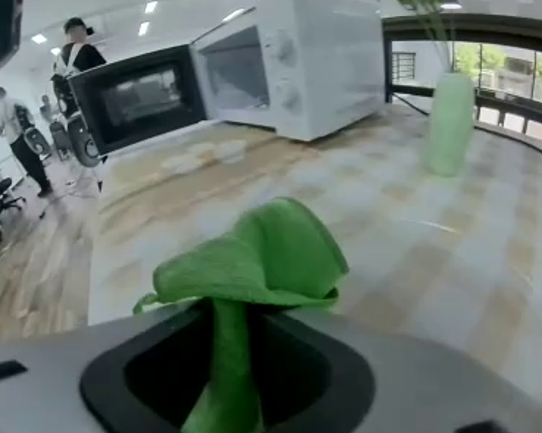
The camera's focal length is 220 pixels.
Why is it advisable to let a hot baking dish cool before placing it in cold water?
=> A sudden change in temperature may cause the dish to crack or shatter.
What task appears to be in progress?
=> Handling a green cloth, possibly for wiping.
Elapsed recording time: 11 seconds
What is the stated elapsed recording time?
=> 11 seconds.
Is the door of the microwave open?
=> Yes, the microwave door is open.
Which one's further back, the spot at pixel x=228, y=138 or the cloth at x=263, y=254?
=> the spot at pixel x=228, y=138
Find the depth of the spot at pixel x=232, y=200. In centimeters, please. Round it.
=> about 26 cm
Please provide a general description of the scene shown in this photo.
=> A gripper in the foreground holds a piece of green fabric above a table with a checkered covering. A white microwave with its door open stands on the table, and a pale green vase is to its right. People are visible in the bright room in the background on the left, and there are windows on the right.
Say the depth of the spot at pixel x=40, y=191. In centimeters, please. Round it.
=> about 217 cm
